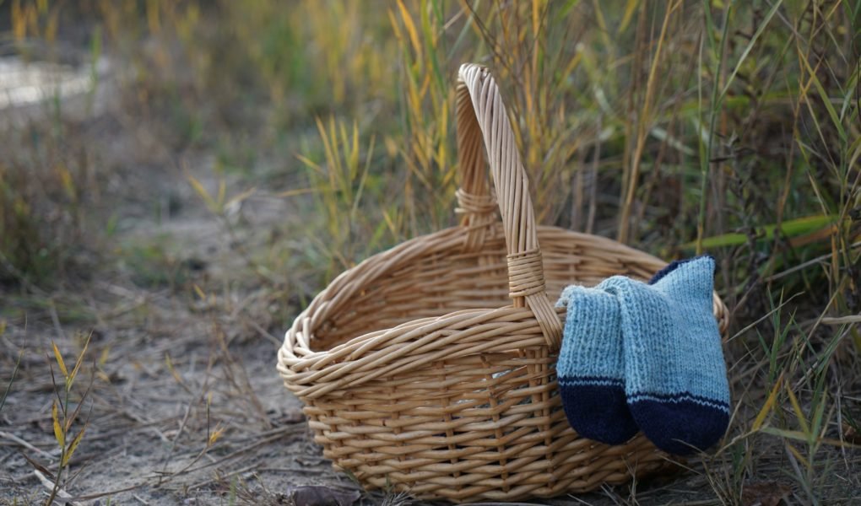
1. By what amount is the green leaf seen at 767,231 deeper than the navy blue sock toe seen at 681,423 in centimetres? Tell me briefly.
The green leaf seen at 767,231 sits 34 cm further back.
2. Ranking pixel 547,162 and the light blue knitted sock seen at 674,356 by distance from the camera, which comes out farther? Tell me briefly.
Probably pixel 547,162.
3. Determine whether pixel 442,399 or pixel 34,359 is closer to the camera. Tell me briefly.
Going with pixel 442,399.
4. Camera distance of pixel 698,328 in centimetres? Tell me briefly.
Around 110 cm.
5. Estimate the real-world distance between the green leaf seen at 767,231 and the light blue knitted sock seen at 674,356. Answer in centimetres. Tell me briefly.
38 cm or so.
